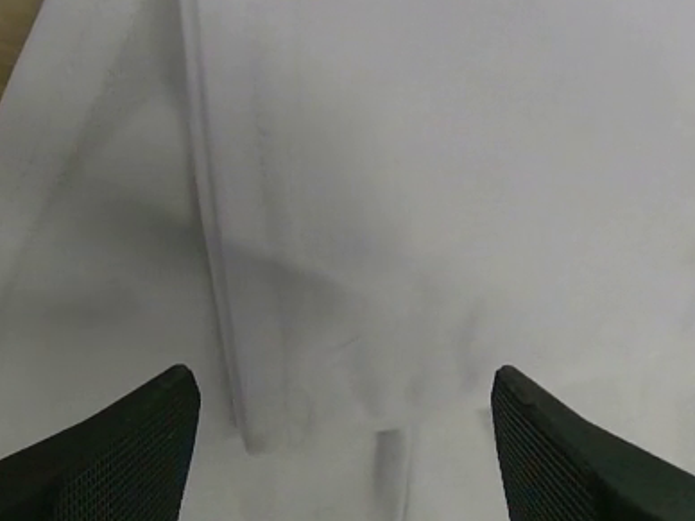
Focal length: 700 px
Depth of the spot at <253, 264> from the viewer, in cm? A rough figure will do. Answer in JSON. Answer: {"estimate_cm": 18}
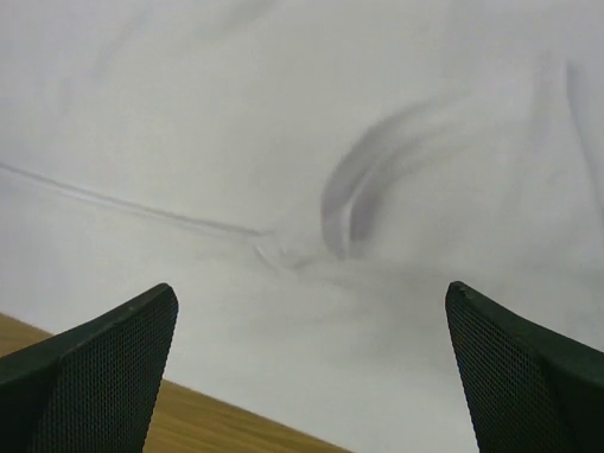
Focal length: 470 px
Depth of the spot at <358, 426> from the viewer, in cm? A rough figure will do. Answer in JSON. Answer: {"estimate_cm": 27}
